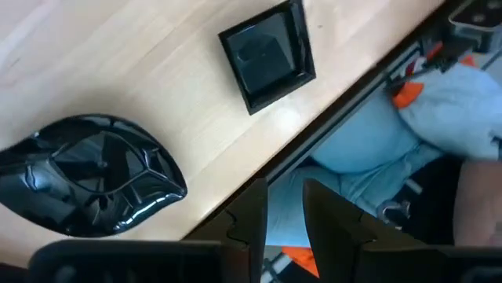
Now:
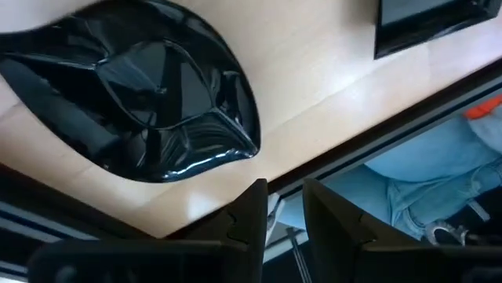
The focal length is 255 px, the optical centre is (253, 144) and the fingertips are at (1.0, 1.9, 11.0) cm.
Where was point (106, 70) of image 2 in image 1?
[58, 160]
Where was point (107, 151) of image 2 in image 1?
[69, 218]
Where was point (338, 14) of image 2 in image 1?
[219, 92]
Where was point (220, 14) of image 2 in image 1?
[137, 110]
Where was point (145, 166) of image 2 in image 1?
[99, 223]
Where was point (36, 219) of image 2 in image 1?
out of view
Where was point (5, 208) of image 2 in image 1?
out of view
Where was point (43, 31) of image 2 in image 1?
[16, 147]
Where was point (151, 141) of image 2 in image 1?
[102, 203]
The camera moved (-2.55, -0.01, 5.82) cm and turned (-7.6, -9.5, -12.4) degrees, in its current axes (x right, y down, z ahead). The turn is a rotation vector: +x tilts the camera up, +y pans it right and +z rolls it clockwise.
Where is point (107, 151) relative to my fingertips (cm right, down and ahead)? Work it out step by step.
In image 1: (69, 218)
Lens distortion: small, but there's too little parallax to triangulate reliably
Depth ≈ 12.4 cm
Right of the camera = (x − centre x) × depth / focal length = (107 − 253) × 12.4 / 255 = -7.1 cm
Down from the camera = (y − centre y) × depth / focal length = (151 − 144) × 12.4 / 255 = 0.3 cm
From the fingertips = (right, down, depth) − fingertips = (-7.1, 0.3, 12.4) − (1.0, 1.9, 11.0) = (-8.1, -1.6, 1.4) cm
Between the fingers? no
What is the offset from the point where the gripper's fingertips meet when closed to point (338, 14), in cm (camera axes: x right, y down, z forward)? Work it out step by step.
In image 1: (219, 92)
Lens distortion: small
Corrected for the turn = (219, 92) rotated by (7.6, 9.5, 12.4) degrees = (277, 54)
Disparity in x = 277 − 338 = -61 px
Pixels from centre = 277 − 253 = 24 px
Depth = (focal length × move right − pixels from centre × move ahead) / disparity = (255 × (-2.55) − 24 × 5.82) / (-61) = (-650.25 − 139.68) / (-61) = -789.93 / (-61) = 12.9 cm
Right of the camera = (x − centre x) × depth / focal length = (338 − 253) × 12.9 / 255 = 4.3 cm
Down from the camera = (y − centre y) × depth / focal length = (14 − 144) × 12.9 / 255 = -6.6 cm
From the fingertips = (right, down, depth) − fingertips = (4.3, -6.6, 12.9) − (1.0, 1.9, 11.0) = (3.3, -8.5, 1.9) cm
Between the fingers? no
